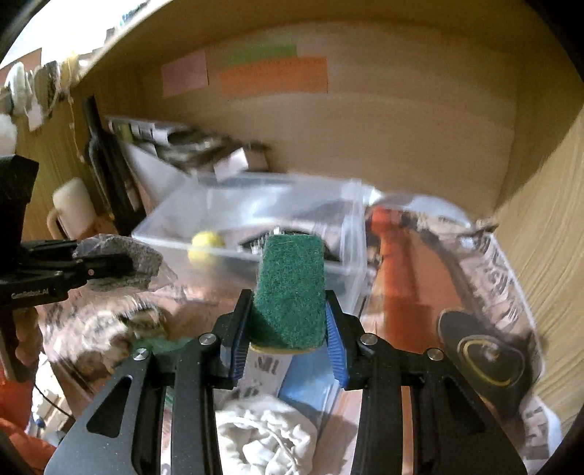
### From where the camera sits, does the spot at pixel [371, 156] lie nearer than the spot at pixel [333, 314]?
No.

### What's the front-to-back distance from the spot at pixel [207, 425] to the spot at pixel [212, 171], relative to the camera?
34.5cm.

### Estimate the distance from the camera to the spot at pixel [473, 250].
28.5cm.

